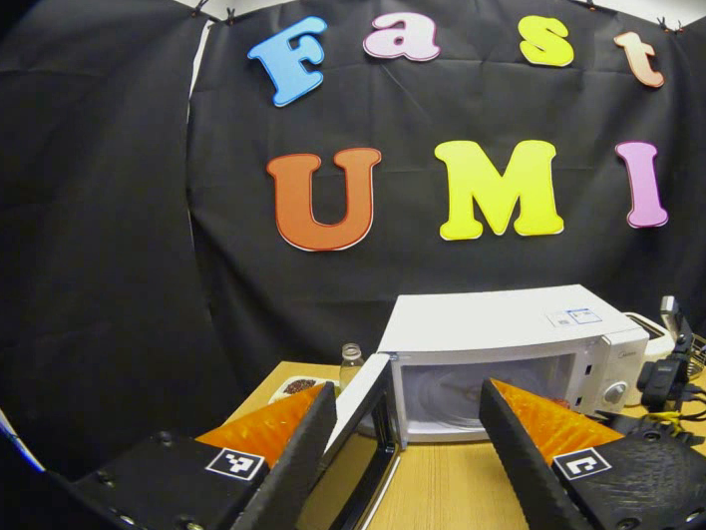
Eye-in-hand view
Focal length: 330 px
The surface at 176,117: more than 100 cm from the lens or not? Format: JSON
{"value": false}

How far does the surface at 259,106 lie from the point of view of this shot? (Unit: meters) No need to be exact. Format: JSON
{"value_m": 0.78}

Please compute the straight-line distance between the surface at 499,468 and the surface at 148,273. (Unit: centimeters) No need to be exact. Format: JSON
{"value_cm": 87}

